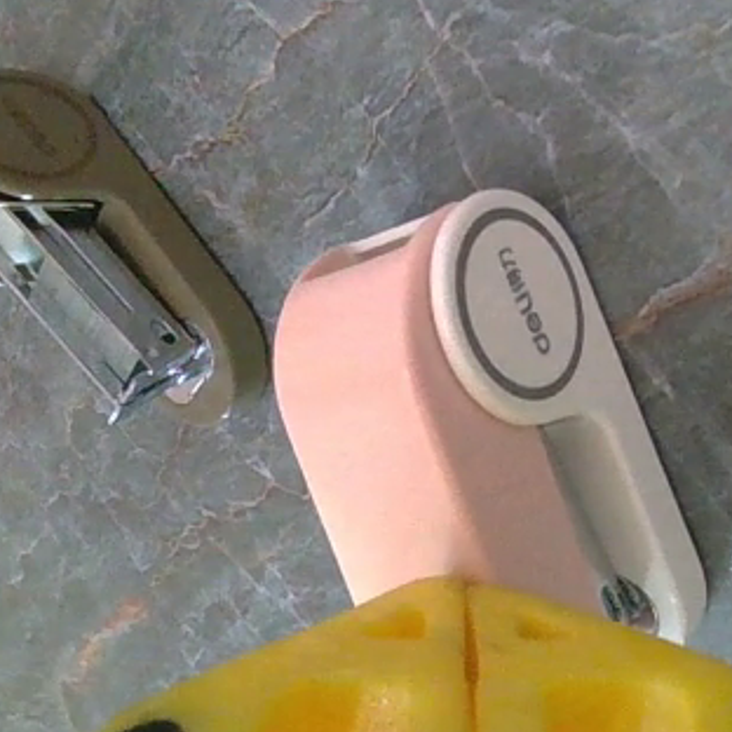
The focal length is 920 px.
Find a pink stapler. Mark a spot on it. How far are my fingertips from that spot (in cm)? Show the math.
Where the fingertips would meet: pixel (484, 621), depth: about 9.3 cm
Pink stapler: pixel (458, 402), depth: about 8.8 cm
Forward = object depth - fingertip depth = 8.8 - 9.3 = -0.5 cm
Right of the fingertips: about -0.3 cm
Down from the fingertips: about -2.3 cm
Straight-line distance = sqrt(forward^2 + right^2 + down^2) = sqrt((-0.5)^2 + (-0.3)^2 + (-2.3)^2) = 2.4 cm
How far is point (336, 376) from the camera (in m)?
0.09
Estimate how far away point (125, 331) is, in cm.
14.1
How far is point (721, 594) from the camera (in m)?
0.11
